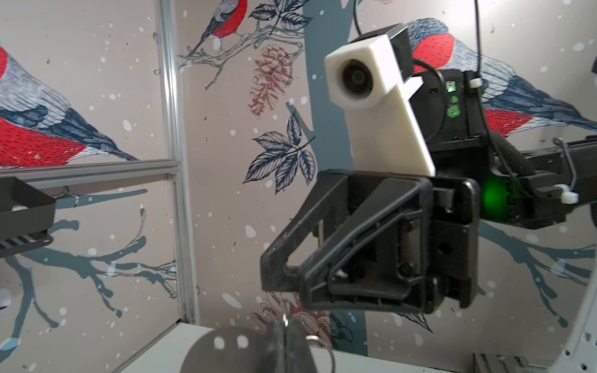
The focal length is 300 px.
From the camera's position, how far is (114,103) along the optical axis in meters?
0.684

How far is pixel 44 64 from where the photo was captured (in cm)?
54.3

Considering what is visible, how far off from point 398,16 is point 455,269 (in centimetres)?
59.6

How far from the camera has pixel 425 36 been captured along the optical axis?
605mm

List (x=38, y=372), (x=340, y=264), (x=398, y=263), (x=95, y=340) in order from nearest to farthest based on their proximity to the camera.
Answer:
(x=340, y=264) < (x=398, y=263) < (x=38, y=372) < (x=95, y=340)

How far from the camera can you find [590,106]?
55.2cm

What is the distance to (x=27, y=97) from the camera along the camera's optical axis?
520mm

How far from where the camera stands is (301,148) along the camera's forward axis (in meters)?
0.719

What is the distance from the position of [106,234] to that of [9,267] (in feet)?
0.594

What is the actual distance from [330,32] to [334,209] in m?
0.588

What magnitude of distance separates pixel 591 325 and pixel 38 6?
961 mm

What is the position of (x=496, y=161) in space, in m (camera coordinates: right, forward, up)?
(0.159, 0.248, 0.020)

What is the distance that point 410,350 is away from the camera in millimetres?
713

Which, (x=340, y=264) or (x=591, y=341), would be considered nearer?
(x=340, y=264)

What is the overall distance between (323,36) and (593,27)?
48.1 centimetres

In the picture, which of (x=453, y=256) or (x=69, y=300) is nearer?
(x=453, y=256)

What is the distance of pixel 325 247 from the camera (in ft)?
0.446

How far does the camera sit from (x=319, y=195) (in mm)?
174

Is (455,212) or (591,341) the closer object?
(455,212)

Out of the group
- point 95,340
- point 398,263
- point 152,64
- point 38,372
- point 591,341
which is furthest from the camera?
point 152,64

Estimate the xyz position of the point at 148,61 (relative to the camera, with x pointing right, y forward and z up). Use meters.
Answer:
(-0.411, 0.773, 0.320)

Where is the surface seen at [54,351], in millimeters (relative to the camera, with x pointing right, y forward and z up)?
(-473, 573, -296)

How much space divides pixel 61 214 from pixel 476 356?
889mm
